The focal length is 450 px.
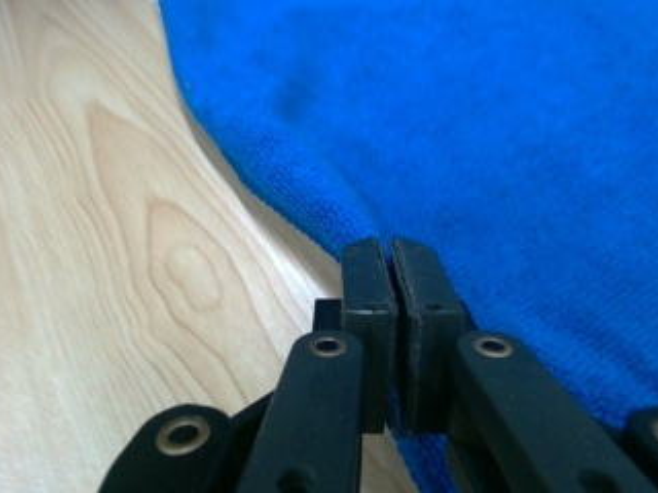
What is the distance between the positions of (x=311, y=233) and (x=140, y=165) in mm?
74

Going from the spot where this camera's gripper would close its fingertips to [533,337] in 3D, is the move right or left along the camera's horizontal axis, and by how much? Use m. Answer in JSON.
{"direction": "right", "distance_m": 0.042}

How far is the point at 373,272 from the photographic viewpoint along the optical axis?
0.289 ft

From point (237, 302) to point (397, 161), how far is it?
0.070 m

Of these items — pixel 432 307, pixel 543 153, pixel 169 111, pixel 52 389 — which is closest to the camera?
pixel 432 307

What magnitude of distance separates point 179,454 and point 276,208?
0.284 ft

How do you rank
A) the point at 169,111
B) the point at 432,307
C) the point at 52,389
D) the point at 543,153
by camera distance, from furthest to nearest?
the point at 169,111
the point at 543,153
the point at 52,389
the point at 432,307

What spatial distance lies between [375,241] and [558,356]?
0.058 meters

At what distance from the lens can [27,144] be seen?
166 mm

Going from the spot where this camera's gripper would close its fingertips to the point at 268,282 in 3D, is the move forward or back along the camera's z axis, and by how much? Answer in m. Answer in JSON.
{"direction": "forward", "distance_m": 0.018}

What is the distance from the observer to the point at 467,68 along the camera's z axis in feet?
0.556

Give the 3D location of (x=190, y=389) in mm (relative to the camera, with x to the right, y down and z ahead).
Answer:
(-36, 37, 116)

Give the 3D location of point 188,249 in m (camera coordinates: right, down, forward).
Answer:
(-0.043, 0.001, 0.138)

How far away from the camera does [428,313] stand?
0.075 meters

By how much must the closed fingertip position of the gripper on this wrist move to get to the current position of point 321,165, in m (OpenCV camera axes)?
(-0.015, -0.032, 0.017)

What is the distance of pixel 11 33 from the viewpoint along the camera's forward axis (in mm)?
203

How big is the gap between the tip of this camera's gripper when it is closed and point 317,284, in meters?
0.023

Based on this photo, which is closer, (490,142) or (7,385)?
(7,385)

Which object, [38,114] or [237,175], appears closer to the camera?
[237,175]

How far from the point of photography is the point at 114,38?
0.197 meters

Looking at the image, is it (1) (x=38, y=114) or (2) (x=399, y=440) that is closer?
(2) (x=399, y=440)

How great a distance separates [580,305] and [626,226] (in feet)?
0.105

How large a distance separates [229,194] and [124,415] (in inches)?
2.81

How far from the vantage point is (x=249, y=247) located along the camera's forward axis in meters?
0.137

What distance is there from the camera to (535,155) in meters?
0.147

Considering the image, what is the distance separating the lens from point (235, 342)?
0.122 m

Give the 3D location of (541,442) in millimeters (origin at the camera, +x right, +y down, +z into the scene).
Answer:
(24, 22, 50)
